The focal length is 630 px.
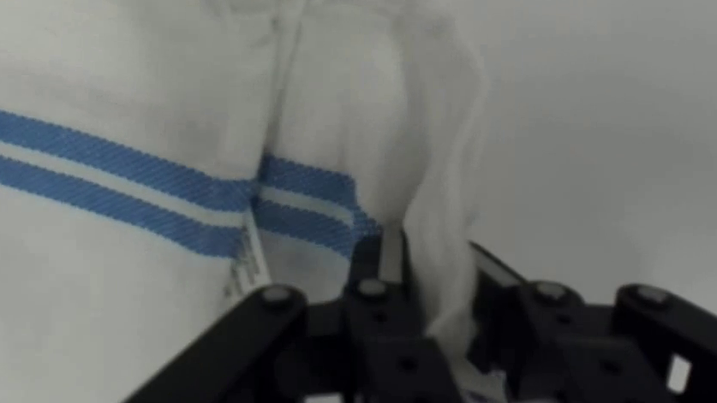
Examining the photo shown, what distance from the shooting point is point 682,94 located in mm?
178

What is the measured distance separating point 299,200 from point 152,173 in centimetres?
4.6

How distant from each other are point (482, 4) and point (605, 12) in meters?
0.032

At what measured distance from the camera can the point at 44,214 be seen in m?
0.198

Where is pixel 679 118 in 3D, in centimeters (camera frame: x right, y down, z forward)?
(8.7, -2.3, 18.0)

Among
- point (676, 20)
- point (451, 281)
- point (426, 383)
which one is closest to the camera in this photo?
point (426, 383)

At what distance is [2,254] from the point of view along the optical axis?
0.203 metres

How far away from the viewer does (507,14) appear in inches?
6.89

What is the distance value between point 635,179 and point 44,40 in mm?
176

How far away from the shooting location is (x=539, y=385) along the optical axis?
119 mm

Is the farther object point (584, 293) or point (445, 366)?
point (584, 293)

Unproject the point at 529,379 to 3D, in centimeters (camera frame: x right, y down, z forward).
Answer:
(3.3, 3.4, 12.6)

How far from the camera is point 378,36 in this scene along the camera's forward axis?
0.580 feet

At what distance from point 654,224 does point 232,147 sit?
124 mm

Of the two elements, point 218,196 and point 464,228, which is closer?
point 464,228

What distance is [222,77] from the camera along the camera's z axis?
18.0 cm

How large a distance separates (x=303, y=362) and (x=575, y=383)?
4.7 centimetres

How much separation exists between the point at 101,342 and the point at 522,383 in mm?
142

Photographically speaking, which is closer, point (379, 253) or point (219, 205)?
point (379, 253)

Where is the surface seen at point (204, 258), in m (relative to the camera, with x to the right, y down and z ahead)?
(-0.049, 0.018, 0.195)

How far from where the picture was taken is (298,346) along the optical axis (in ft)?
0.387

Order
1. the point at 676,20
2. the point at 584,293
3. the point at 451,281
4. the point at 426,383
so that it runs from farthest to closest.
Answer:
the point at 584,293
the point at 676,20
the point at 451,281
the point at 426,383

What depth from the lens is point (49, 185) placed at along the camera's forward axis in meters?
0.194
